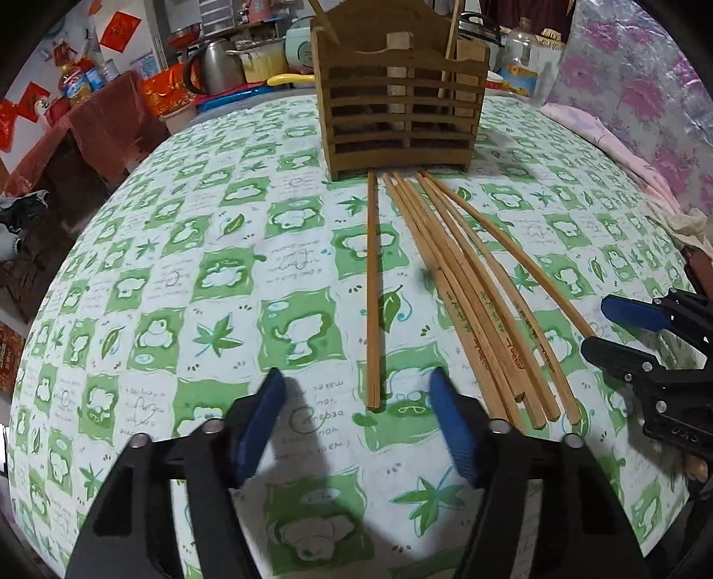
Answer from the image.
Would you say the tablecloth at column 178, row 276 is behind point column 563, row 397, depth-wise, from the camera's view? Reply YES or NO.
YES
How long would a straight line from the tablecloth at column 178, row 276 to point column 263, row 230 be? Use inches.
2.8 in
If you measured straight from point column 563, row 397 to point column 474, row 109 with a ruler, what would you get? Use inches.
9.4 in
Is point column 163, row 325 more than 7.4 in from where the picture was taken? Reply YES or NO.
NO
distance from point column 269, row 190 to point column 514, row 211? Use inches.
8.4 in
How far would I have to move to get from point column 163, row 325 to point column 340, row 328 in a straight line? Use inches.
4.4 in
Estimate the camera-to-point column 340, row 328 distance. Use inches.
5.5 in
